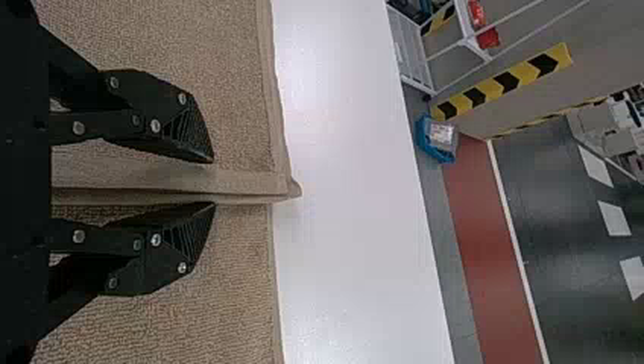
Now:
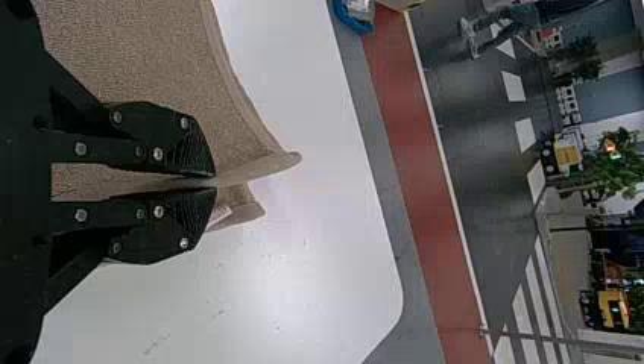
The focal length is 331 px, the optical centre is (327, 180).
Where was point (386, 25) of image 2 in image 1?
[468, 153]
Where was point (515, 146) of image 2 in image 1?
[623, 292]
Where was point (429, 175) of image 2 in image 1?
[512, 320]
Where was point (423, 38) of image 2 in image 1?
[506, 165]
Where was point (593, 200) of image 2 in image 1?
out of view
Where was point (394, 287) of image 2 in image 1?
out of view
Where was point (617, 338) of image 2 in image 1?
out of view
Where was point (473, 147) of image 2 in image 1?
[566, 288]
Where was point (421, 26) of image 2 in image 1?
[504, 154]
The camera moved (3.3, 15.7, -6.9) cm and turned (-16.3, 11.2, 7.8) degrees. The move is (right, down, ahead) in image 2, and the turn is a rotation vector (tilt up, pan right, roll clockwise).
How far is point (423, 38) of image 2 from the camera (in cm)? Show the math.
Match in image 1: (506, 165)
Lens distortion: small
Without the rotation = (506, 165) rotated by (16.3, -11.2, -7.8) degrees = (428, 52)
Disparity in y = 52 - 38 = 14 px
Pixels from centre = 52 - 180 = -128 px
Depth = (focal length * move down - pixels from centre * move ahead) / disparity = (331 * 15.7 - (-128) * (-6.9)) / 14 = (5196.7 - 883.2) / 14 = 4313.5 / 14 = 308.1 cm
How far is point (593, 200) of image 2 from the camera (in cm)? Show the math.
Match in image 1: out of view, so can't triangulate
Depth: about 742.0 cm
